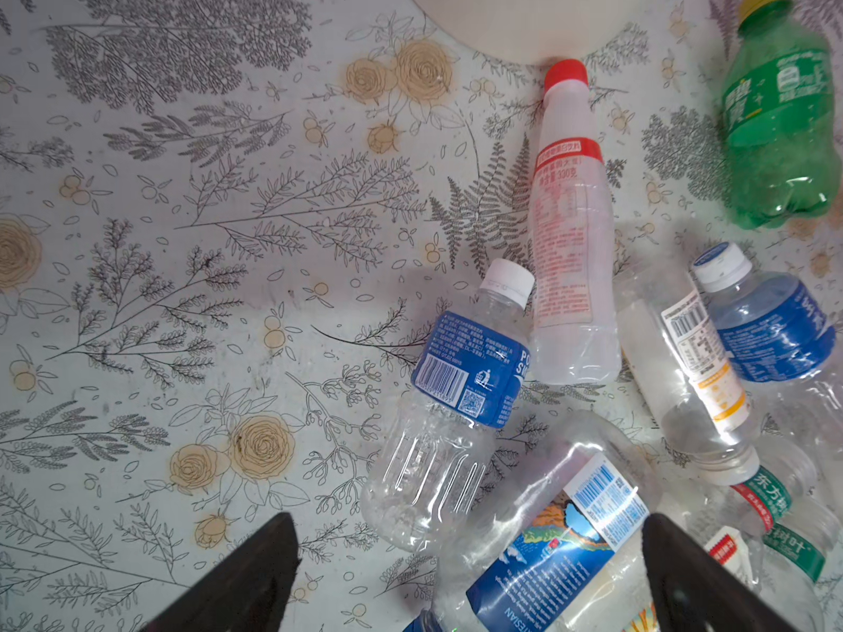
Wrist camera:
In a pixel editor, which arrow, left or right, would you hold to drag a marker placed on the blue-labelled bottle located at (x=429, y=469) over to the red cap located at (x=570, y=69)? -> right
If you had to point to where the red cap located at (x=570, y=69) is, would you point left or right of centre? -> right
